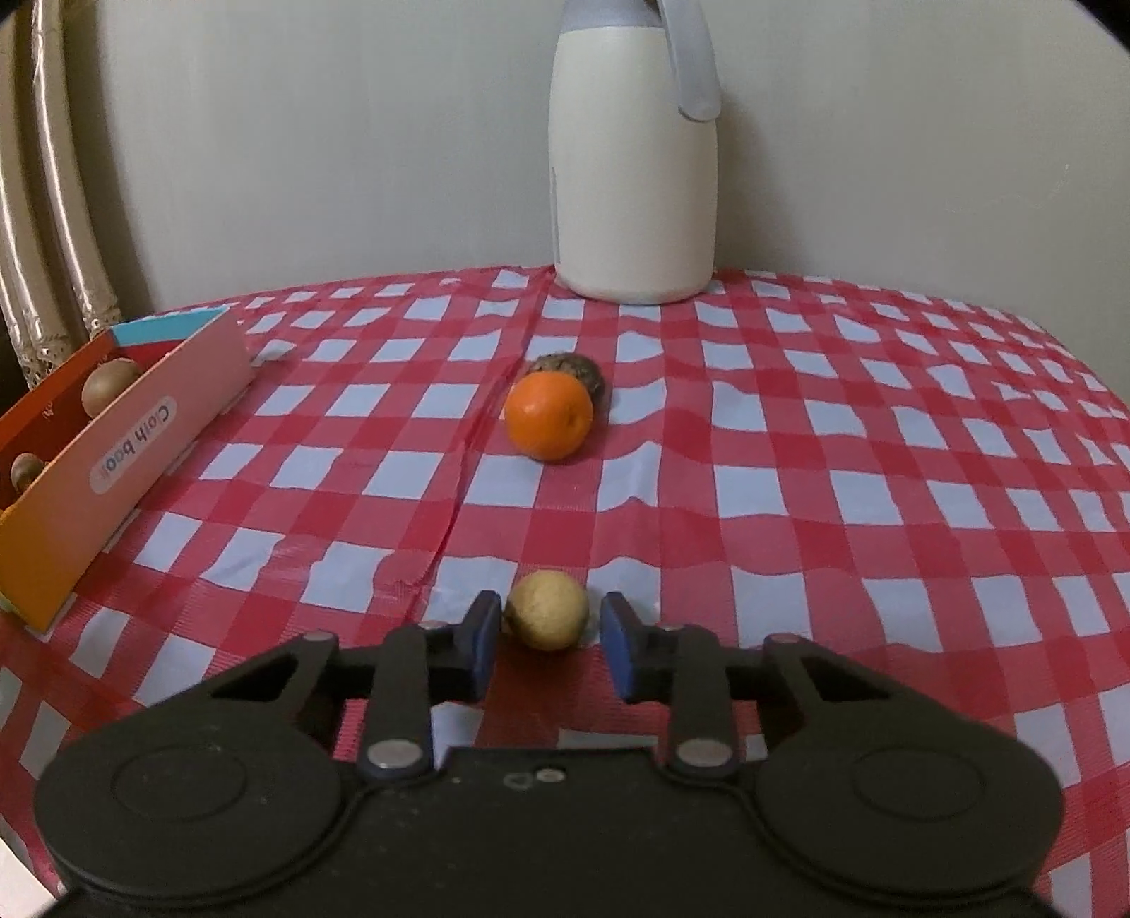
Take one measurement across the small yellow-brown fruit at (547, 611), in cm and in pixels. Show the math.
True size ~ 2.5 cm
Edge pixels: (541, 651), (554, 569)
Size in the image = sqrt((554 - 541)**2 + (651 - 569)**2) = 83 px
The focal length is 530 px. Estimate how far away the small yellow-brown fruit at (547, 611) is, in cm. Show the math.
Depth = focal length * true size / size in the image = 530 * 2.5 / 83 = 16.0 cm
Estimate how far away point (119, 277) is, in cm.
54.1
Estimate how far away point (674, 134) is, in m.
0.289
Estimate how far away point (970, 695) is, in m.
0.127
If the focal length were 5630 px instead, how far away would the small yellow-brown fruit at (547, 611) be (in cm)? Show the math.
Depth = focal length * true size / size in the image = 5630 * 2.5 / 83 = 169.6 cm
